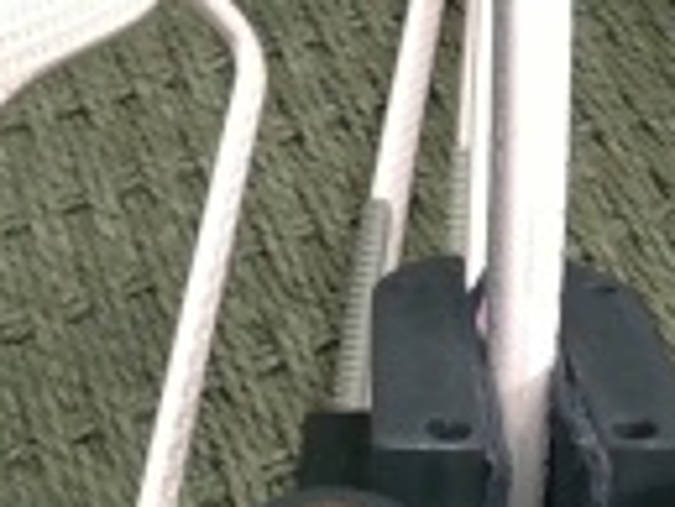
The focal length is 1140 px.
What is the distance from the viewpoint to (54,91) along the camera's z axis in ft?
0.882

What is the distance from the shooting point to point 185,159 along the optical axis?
26.0 centimetres

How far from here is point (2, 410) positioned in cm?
22.7

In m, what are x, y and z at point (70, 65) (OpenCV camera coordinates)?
(-0.063, -0.044, 0.273)

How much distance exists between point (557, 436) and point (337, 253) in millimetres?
165

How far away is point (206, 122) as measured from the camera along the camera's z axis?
0.266 meters

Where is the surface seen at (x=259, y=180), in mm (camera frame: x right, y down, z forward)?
(-17, -16, 258)

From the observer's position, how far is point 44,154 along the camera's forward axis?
259 mm

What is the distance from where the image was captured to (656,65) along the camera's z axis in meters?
0.285

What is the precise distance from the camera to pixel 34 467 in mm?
221

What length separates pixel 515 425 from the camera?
8.9cm

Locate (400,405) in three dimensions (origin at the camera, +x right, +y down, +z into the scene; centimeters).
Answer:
(0.5, 1.1, 8.3)

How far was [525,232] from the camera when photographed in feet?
0.282

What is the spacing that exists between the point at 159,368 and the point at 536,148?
161 mm
